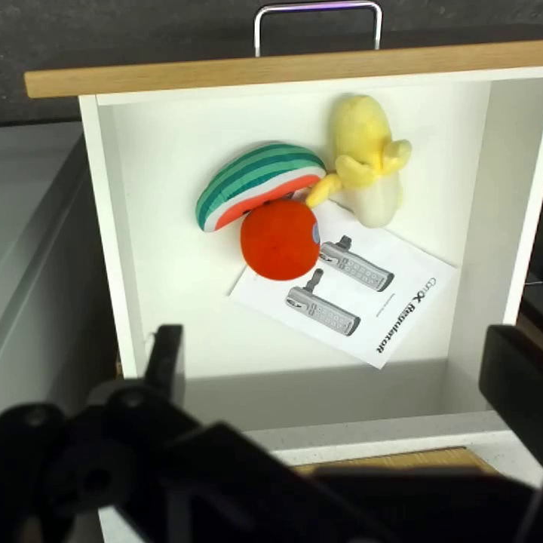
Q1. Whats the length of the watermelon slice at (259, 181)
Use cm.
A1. 12.5 centimeters

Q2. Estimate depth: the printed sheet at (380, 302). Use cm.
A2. 64.0 centimeters

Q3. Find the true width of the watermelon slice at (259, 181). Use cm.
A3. 4.9 centimeters

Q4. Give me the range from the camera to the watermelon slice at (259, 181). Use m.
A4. 0.512 meters

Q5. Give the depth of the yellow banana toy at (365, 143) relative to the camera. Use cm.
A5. 50.5 centimeters

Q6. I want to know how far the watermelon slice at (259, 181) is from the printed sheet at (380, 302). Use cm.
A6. 22.8 centimeters

